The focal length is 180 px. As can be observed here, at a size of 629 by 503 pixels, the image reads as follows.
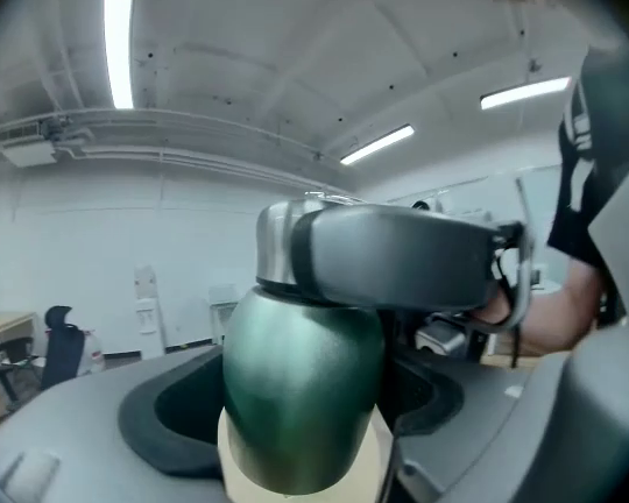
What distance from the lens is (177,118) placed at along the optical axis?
1803 mm

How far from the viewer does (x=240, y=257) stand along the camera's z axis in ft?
8.947

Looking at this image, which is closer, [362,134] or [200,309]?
[200,309]

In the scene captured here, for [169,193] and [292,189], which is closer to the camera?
[169,193]

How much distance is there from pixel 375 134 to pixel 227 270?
12.547 feet

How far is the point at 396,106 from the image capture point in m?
2.393

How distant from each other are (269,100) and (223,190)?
162.2cm

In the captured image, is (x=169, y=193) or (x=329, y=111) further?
(x=329, y=111)

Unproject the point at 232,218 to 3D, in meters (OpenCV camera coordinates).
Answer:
(-1.338, -0.557, 2.684)

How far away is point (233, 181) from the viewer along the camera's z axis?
2.745m

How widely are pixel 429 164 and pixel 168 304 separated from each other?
491.7 centimetres

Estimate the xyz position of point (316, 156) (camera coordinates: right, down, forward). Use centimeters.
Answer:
(4.2, -150.1, 260.4)

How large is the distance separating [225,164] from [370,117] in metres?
2.664

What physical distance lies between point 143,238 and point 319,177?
11.797 ft

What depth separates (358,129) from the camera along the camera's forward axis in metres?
3.016

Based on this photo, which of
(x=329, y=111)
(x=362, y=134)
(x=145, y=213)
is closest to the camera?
(x=145, y=213)

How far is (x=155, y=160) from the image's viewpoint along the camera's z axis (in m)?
1.640

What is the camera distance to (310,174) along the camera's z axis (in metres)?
3.769

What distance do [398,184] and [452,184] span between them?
3.467 ft

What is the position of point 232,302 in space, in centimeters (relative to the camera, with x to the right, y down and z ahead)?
(-102.2, 63.3, 200.3)

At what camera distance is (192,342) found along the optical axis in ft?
6.765

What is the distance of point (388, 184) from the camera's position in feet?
11.661

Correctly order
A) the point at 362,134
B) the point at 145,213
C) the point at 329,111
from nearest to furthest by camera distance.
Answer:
1. the point at 145,213
2. the point at 329,111
3. the point at 362,134
